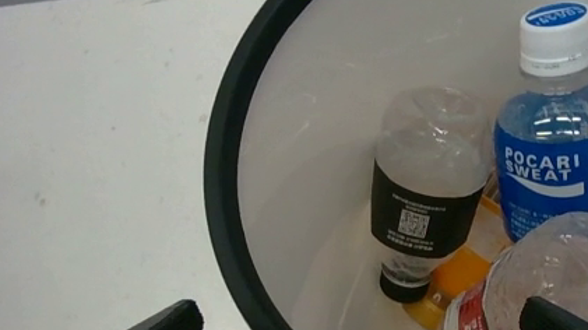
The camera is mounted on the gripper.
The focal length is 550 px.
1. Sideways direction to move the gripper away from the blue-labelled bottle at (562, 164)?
left
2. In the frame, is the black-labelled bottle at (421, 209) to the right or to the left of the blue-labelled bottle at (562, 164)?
left
